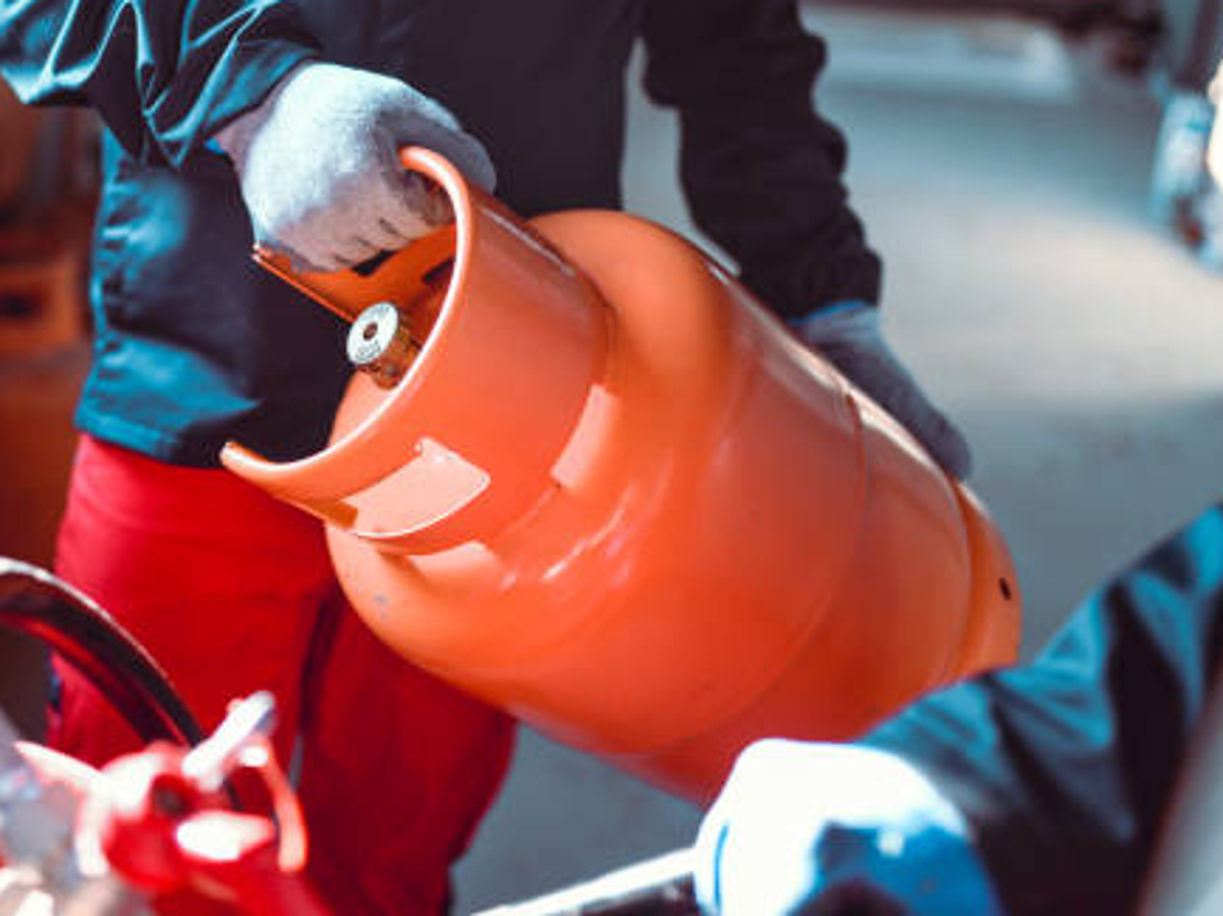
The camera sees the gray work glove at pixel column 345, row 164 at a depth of 1.31m.
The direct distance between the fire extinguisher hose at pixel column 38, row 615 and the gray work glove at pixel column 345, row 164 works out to 0.32m.
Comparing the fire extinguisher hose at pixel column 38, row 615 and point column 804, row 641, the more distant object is point column 804, row 641.
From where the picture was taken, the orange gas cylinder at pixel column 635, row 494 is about 1.33m away.
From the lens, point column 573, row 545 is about 1.33m away.
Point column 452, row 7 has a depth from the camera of 1.55m.
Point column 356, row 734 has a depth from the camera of 1.71m.
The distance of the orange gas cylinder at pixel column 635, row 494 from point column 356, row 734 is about 0.47m.
